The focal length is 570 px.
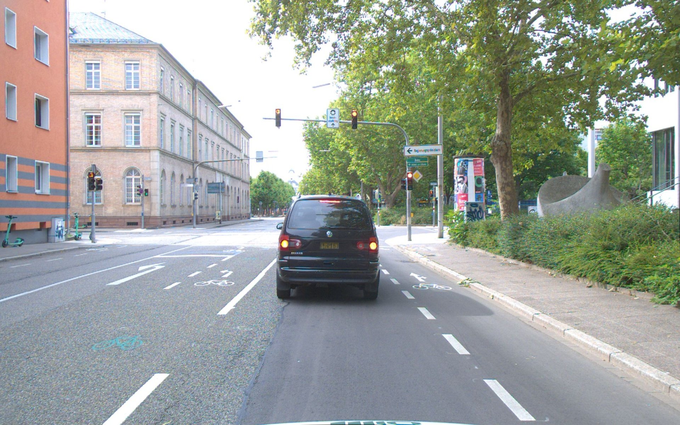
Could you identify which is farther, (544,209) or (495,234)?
(495,234)

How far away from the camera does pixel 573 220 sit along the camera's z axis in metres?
12.2

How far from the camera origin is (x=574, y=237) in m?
11.8

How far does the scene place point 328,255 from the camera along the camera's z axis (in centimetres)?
898

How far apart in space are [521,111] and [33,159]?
787 inches

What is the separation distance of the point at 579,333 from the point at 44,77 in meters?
25.5

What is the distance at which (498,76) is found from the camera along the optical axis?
17.5m

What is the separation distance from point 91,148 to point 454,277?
38.3 meters

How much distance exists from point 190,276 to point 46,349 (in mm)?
6455

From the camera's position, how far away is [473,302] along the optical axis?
9.63 metres

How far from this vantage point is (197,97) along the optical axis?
57327 millimetres

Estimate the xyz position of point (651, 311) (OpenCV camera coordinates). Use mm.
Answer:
(4130, 1320, 7713)

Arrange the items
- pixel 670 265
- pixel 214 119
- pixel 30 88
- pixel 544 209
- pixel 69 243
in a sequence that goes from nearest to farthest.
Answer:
pixel 670 265
pixel 544 209
pixel 30 88
pixel 69 243
pixel 214 119

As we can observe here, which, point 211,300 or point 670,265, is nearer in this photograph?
point 670,265

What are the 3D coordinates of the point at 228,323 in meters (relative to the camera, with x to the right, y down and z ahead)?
(-1.56, 1.46, 7.62)

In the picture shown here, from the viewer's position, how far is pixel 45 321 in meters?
7.66

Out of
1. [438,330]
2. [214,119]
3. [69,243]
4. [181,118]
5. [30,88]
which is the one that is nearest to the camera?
[438,330]

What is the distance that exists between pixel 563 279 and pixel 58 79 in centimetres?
2446

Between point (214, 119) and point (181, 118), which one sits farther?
point (214, 119)

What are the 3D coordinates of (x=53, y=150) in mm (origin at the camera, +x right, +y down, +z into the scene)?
(-13321, -2557, 26092)

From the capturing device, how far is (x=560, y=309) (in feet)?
27.4

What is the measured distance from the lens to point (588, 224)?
38.3 feet

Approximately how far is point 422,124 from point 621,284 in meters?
40.8
